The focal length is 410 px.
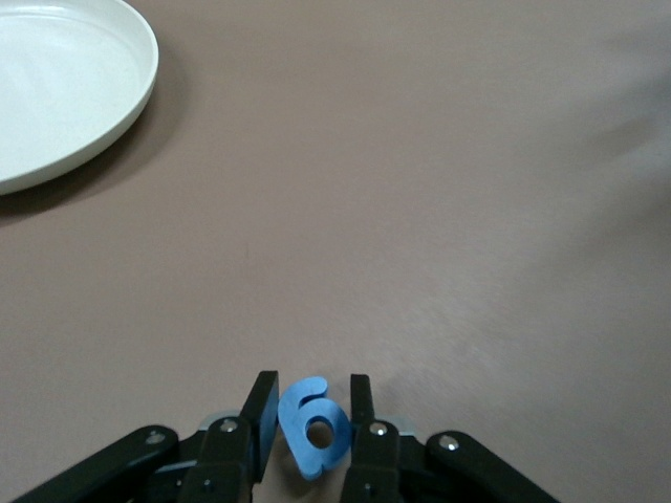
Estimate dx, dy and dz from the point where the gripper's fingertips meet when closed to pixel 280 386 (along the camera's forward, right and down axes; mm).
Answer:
(18, -16, -4)

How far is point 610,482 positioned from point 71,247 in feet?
0.91

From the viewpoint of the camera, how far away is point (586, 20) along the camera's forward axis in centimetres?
38.0

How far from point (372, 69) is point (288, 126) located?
3.62 inches

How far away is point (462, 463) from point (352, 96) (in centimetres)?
25.5

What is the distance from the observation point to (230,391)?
0.18 meters

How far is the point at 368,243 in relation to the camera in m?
0.23

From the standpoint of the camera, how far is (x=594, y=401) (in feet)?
0.63

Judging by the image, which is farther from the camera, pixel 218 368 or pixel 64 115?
pixel 64 115

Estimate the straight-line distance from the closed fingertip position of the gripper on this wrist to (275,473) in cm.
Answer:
3.0

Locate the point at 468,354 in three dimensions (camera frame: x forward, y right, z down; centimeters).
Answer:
(19.8, 6.3, 4.8)

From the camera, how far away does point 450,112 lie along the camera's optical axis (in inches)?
11.54

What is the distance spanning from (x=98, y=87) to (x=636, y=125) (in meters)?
0.39

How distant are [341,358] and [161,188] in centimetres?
14.3

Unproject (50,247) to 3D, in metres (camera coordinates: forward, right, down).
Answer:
(0.209, -0.149, -0.004)

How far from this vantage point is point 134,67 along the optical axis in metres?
0.28

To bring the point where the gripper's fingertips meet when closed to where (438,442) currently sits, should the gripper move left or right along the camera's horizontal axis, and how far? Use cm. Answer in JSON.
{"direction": "right", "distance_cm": 3.7}

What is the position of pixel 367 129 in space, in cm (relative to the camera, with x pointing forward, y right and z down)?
(27.7, 2.0, -8.6)

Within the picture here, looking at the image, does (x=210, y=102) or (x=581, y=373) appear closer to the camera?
(x=581, y=373)

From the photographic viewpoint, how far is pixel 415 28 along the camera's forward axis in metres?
0.35

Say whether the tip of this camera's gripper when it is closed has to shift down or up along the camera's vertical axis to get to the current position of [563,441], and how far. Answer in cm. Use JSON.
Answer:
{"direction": "down", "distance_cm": 2.1}

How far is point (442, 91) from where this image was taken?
30.5cm

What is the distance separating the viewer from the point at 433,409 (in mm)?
183

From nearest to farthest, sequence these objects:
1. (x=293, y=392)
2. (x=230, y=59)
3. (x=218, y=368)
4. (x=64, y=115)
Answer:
(x=293, y=392) < (x=218, y=368) < (x=64, y=115) < (x=230, y=59)

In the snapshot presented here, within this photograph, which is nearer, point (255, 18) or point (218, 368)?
point (218, 368)

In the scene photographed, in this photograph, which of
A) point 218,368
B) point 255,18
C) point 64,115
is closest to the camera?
point 218,368

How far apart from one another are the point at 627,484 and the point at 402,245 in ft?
0.48
